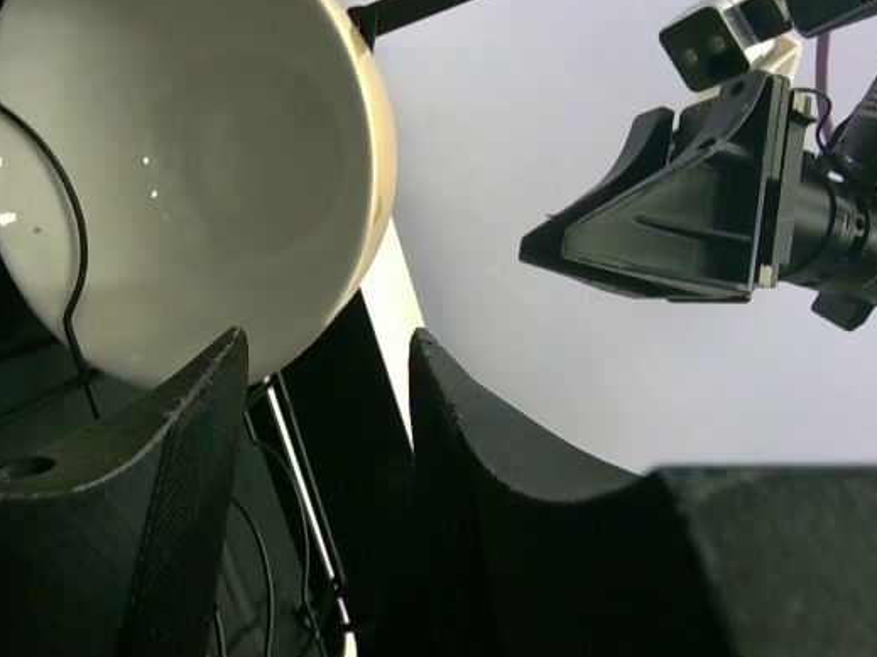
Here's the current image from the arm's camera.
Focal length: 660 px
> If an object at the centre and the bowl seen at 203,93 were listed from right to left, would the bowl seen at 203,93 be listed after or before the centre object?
after
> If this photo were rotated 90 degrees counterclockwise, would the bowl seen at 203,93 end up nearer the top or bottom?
bottom
